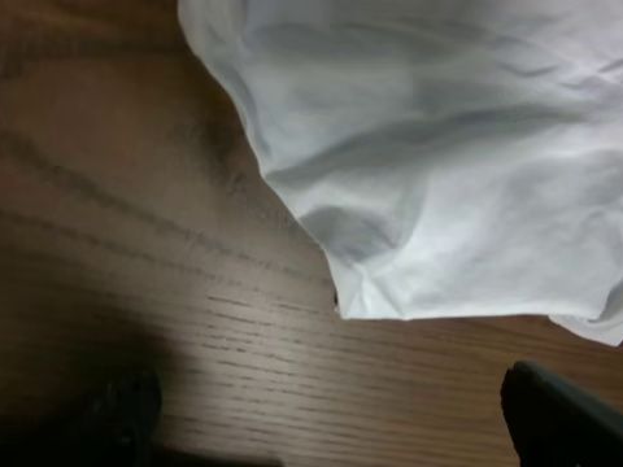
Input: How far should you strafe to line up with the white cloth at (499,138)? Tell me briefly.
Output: 6.9 centimetres to the right, more or less.
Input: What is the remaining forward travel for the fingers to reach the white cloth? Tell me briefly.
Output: 10.1 centimetres.
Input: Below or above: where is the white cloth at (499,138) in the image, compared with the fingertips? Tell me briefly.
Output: The white cloth at (499,138) appears above the fingertips in the image.
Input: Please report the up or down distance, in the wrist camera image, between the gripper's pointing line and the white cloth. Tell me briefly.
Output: 3.2 centimetres up relative to the gripper axis.
